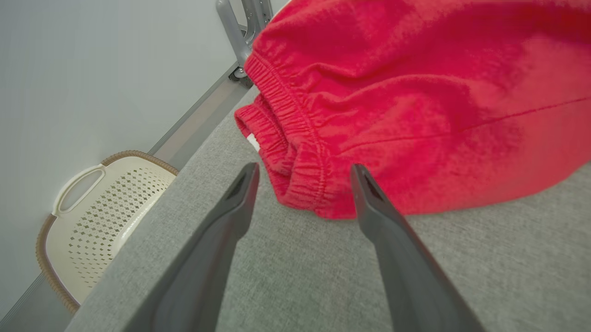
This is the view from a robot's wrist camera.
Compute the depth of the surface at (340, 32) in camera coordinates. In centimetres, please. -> It's roughly 13.4 cm from the lens.
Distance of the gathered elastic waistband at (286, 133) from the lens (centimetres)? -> Somewhere near 13.6 cm.
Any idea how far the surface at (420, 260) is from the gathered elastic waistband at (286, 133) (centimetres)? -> The distance is about 9.5 cm.
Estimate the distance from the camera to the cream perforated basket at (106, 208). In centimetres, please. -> About 45.1 cm.
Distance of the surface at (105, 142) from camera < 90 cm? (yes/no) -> yes
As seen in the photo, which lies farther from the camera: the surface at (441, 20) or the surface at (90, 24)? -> Looks like the surface at (90, 24).
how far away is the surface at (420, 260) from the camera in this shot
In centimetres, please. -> That's 6.1 cm.
